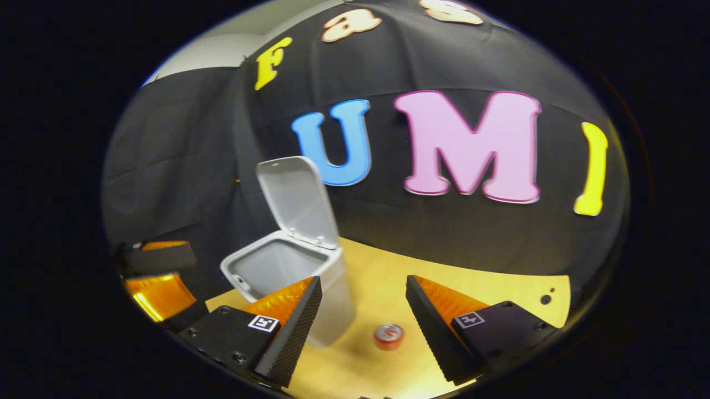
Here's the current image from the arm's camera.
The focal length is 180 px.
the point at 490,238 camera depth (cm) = 43.3
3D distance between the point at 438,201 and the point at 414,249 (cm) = 24.4
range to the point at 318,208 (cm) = 30.6
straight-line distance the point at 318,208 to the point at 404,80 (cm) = 43.6
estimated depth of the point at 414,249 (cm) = 62.7
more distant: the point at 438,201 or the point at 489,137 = point at 438,201
